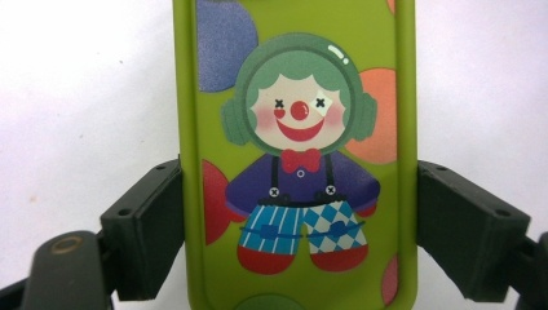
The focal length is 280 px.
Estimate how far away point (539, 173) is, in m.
0.133
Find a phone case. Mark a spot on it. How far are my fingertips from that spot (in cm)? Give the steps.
Where the fingertips would meet: at (297, 173), depth ~ 11.4 cm
Phone case: at (295, 67), depth ~ 8.0 cm
Ahead = object depth - fingertip depth = 8.0 - 11.4 = -3.4 cm
Right of the fingertips ~ -0.4 cm
Down from the fingertips ~ -3.2 cm
Straight-line distance = sqrt(ahead**2 + right**2 + down**2) = sqrt((-3.4)**2 + (-0.4)**2 + (-3.2)**2) = 4.7 cm
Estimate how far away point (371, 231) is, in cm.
8.3
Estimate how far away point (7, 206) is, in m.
0.124
